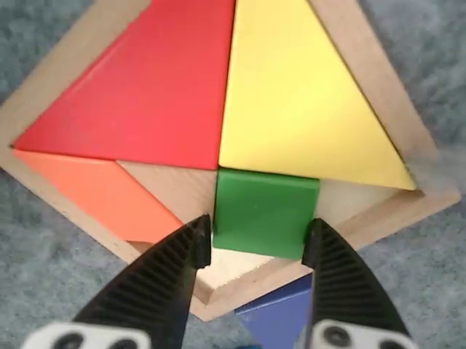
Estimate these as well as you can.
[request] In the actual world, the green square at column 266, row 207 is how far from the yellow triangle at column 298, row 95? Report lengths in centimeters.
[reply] 4.1
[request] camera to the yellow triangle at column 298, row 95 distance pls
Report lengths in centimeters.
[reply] 10.1
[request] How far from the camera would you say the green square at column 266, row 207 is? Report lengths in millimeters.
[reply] 118
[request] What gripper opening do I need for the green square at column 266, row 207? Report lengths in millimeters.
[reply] 35
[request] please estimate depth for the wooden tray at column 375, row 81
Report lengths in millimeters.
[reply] 99
